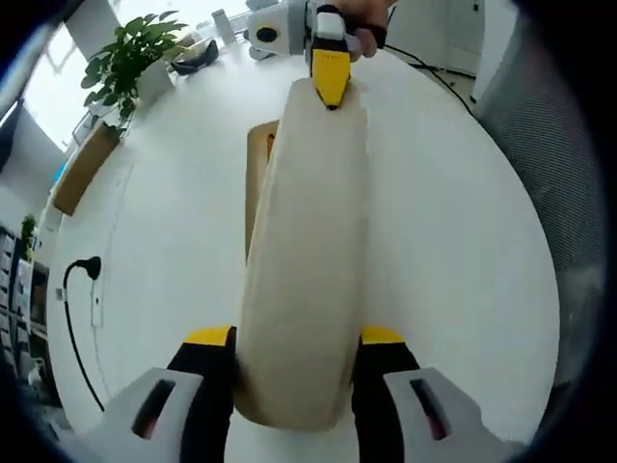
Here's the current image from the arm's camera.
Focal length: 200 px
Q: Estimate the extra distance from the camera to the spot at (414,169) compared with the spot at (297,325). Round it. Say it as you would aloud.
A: three inches
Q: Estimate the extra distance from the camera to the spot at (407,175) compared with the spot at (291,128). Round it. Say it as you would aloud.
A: two inches
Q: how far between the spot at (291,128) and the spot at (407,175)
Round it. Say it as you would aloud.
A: four inches
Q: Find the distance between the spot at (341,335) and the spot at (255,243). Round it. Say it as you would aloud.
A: two inches
